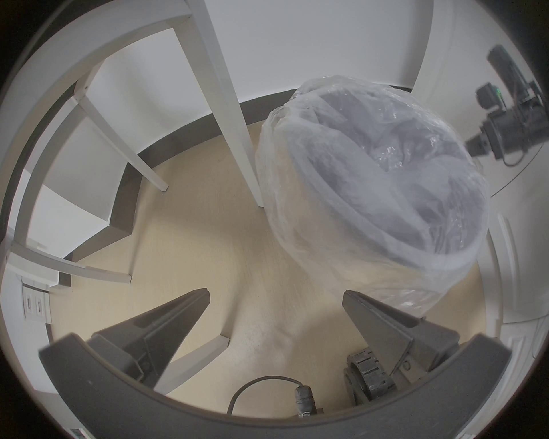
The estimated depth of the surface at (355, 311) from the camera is 74 mm.
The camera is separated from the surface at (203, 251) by 339 mm.
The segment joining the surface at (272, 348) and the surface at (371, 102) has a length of 455 mm.
